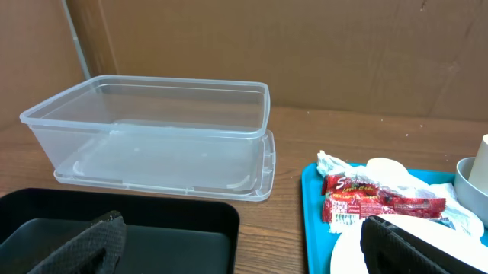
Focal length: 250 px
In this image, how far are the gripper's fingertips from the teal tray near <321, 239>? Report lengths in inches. 9 inches
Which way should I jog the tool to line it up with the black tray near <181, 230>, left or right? left
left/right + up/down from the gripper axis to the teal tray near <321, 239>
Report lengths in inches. right 3 inches, down 6 inches
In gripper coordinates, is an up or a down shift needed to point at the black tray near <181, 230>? down
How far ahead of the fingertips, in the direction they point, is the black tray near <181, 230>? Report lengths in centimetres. 14 centimetres
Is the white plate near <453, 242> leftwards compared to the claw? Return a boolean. false
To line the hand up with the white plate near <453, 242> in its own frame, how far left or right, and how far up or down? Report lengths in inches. right 9 inches, down 6 inches
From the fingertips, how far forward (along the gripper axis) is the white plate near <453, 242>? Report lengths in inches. 4 inches
